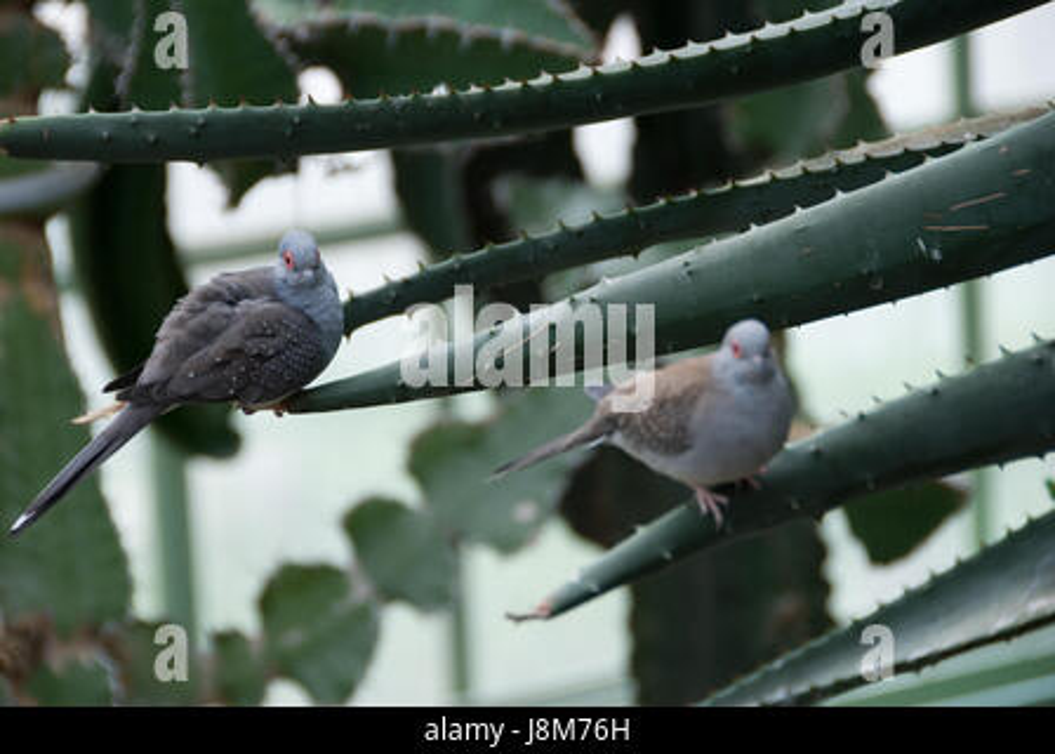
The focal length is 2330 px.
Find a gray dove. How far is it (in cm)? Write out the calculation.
Location: (222, 354)
Edges: (12, 526), (330, 276)
Apparent span = sqrt((330 - 12)^2 + (526 - 276)^2) = 405 px
Actual span: about 17.2 cm
Depth = focal length * actual span / apparent span = 2330 * 17.2 / 405 = 99.0 cm
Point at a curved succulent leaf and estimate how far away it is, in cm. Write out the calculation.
Location: (674, 217)
Edges: (344, 312), (1046, 109)
Apparent span = sqrt((1046 - 344)^2 + (312 - 109)^2) = 731 px
Actual span: about 33.3 cm
Depth = focal length * actual span / apparent span = 2330 * 33.3 / 731 = 106.1 cm
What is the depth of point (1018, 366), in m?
1.156
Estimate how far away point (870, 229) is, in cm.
100.7
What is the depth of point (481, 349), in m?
0.969
